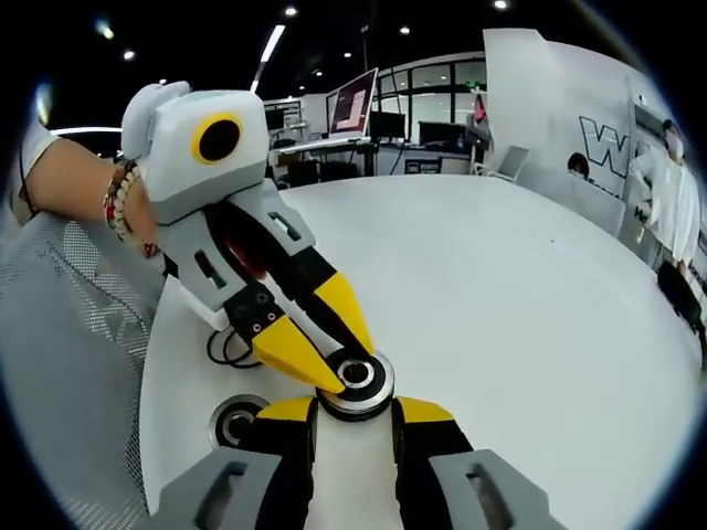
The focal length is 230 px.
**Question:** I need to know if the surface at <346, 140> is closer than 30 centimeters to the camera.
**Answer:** No.

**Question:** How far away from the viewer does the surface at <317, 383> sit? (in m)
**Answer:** 0.102 meters.

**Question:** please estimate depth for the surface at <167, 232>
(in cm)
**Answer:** 9.0 centimeters.

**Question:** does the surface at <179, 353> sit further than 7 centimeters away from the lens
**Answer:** Yes.

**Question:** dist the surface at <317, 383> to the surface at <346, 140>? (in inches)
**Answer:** 24.4 inches.

